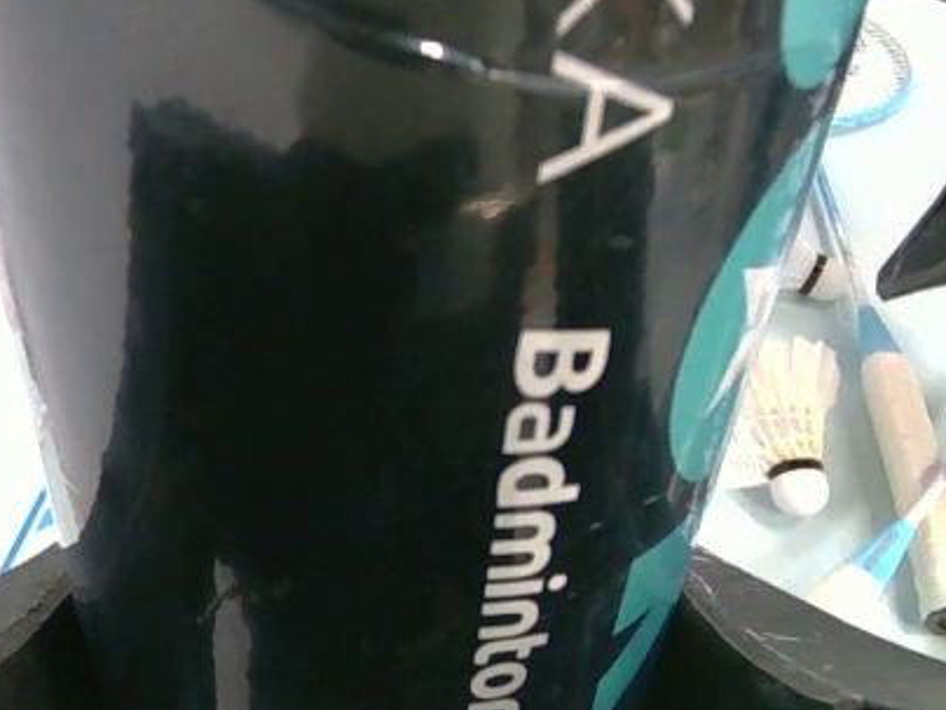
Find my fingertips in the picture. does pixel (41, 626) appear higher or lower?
lower
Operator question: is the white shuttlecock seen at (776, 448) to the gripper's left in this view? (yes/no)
no
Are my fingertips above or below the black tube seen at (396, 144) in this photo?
below
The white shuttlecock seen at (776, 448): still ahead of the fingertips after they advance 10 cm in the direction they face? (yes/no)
yes
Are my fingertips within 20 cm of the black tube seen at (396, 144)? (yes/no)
yes
